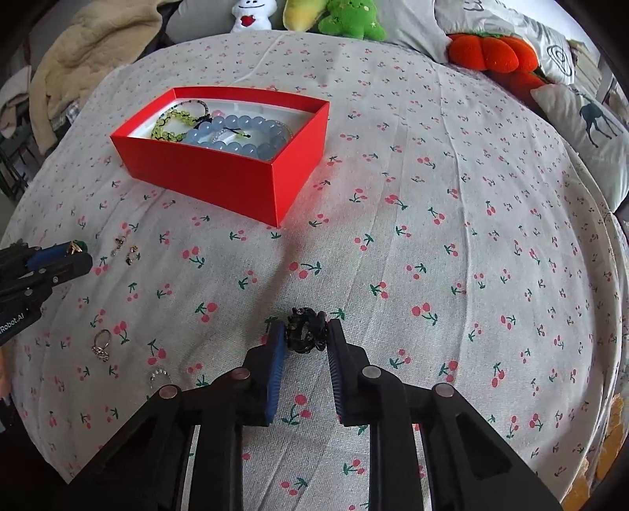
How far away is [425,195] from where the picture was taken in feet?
0.58

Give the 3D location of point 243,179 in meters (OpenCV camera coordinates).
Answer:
(-0.038, -0.051, 0.135)

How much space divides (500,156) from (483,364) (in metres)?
0.27

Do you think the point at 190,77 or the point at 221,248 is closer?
the point at 221,248

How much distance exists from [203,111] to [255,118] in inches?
2.55

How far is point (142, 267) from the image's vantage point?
0.15 metres

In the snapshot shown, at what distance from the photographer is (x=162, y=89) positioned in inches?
10.90

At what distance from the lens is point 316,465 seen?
0.296 feet

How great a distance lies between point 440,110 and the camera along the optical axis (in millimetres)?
258

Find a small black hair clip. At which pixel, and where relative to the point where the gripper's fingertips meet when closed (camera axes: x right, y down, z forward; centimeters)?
[304,335], offset (-0.3, -0.1, -0.9)

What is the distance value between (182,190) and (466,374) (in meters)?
0.25

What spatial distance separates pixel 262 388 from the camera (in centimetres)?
6.9

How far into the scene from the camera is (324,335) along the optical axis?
0.12 metres

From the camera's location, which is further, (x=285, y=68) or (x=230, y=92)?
(x=285, y=68)

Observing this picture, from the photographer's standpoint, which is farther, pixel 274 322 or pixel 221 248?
pixel 221 248

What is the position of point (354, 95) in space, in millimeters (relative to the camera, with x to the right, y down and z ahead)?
(61, -220, 252)

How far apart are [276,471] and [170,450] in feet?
0.25

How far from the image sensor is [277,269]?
14.8 cm

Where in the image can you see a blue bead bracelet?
[235,137]
